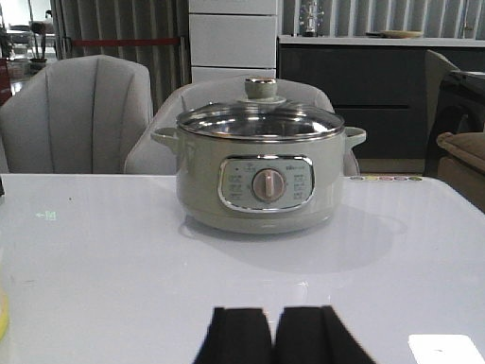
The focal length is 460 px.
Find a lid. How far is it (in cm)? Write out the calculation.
Location: (245, 120)
Edges: (177, 121), (343, 121)
Apparent size = 343 - 177 = 166 px
True size: about 23.3 cm
Depth = focal length * true size / apparent size = 460 * 23.3 / 166 = 64.6 cm
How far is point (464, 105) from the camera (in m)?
2.011
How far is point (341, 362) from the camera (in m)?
0.094
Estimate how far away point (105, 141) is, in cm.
146.3
